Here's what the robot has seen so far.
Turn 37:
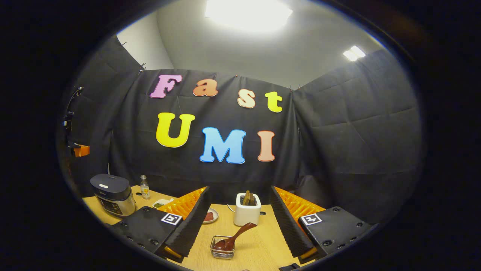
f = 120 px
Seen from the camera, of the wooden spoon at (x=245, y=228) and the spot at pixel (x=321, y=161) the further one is the spot at pixel (x=321, y=161).
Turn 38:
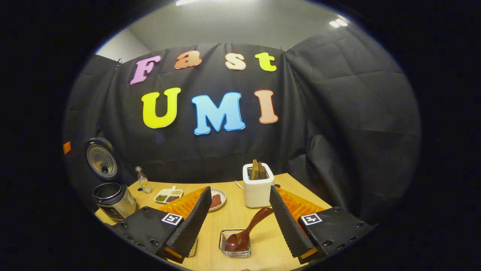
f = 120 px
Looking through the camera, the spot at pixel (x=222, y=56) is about 0.814 m away.
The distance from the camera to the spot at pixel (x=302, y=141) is 0.875 m.
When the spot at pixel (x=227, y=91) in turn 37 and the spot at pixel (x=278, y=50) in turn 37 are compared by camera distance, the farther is the spot at pixel (x=278, y=50) in turn 37.
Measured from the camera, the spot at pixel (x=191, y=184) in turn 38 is 0.698 m away.
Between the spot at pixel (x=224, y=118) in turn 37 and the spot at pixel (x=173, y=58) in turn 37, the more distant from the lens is the spot at pixel (x=173, y=58) in turn 37.
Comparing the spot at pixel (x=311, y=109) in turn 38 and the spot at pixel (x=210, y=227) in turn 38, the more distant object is the spot at pixel (x=311, y=109) in turn 38.
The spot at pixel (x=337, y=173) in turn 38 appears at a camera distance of 0.598 m.
